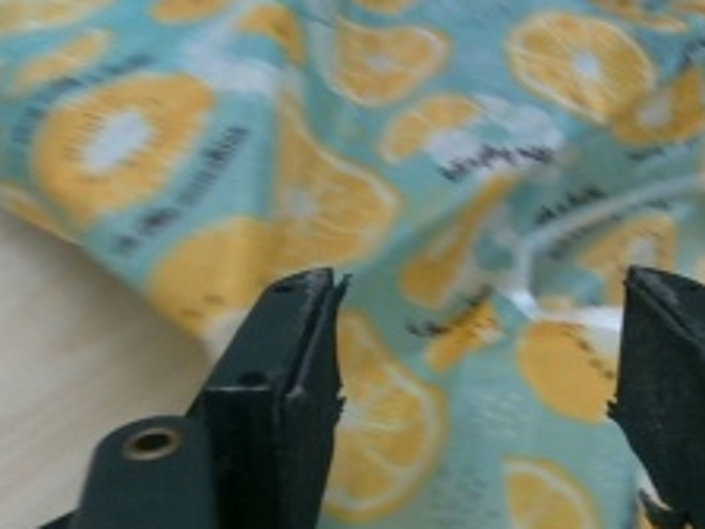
Q1. Depth check: is the spot at (693, 64) in front of the spot at (162, 190) from the camera's point of view? Return a boolean.
A1. False

Q2. Which is nearest the camera out of the spot at (448, 237) and the spot at (306, 284)?
A2. Between the spot at (448, 237) and the spot at (306, 284), the lens is nearest to the spot at (306, 284).

Q3. Distance from camera: which is greater, the spot at (596, 67) or the spot at (341, 250)?
A3. Of the spot at (596, 67) and the spot at (341, 250), the more distant from the viewpoint is the spot at (596, 67).

Q4. the depth at the orange-print bag at (423, 130)?
A4. The camera depth at the orange-print bag at (423, 130) is 20.3 centimeters.

Q5. Estimate the real-world distance between the orange-print bag at (423, 130) and the spot at (162, 190).
A5. The 3D distance between the orange-print bag at (423, 130) and the spot at (162, 190) comes to 7.6 centimeters.

Q6. Next, the distance between the spot at (693, 64) and the spot at (341, 250).
A6. A straight line from the spot at (693, 64) to the spot at (341, 250) would be 14.5 centimeters long.

